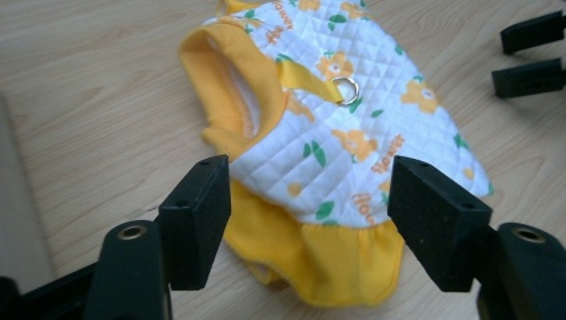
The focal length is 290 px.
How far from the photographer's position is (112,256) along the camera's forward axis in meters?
0.059

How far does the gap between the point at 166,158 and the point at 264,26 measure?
0.109m

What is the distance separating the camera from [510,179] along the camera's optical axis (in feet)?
0.624

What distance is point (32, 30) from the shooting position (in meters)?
0.247

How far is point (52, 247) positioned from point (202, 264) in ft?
0.430

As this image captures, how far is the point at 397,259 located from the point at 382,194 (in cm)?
3.5

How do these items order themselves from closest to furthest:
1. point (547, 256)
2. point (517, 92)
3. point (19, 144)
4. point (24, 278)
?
point (547, 256) → point (24, 278) → point (19, 144) → point (517, 92)

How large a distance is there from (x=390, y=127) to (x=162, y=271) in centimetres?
15.4

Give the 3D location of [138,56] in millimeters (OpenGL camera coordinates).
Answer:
(-119, 85, -236)

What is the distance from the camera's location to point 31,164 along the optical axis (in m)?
0.178

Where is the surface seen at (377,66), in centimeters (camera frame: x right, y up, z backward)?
(6.6, 6.6, -20.2)

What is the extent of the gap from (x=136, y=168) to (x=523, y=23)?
326mm

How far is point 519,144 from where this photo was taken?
0.206 m

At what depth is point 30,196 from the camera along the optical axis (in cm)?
16.0

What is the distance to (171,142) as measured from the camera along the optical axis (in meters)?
0.193

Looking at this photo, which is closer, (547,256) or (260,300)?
(547,256)

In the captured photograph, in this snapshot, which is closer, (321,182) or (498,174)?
(321,182)

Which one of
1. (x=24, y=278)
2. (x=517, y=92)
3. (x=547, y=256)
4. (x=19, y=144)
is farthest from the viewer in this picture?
(x=517, y=92)

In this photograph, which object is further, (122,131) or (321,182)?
(122,131)

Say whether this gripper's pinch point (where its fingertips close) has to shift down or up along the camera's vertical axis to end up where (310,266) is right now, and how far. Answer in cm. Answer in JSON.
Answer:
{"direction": "down", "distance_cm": 4.0}

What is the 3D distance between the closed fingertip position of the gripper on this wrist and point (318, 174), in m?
0.030

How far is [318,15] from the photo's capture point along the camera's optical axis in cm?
22.7

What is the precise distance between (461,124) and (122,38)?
28.4cm

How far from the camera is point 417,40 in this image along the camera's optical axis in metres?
0.266

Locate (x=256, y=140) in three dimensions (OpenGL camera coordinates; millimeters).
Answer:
(-13, 9, -139)

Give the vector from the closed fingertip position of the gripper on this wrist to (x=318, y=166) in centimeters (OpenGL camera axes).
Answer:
(0.8, 0.5, -3.0)

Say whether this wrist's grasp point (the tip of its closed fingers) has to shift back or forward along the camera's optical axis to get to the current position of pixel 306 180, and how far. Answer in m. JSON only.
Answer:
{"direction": "forward", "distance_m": 0.025}
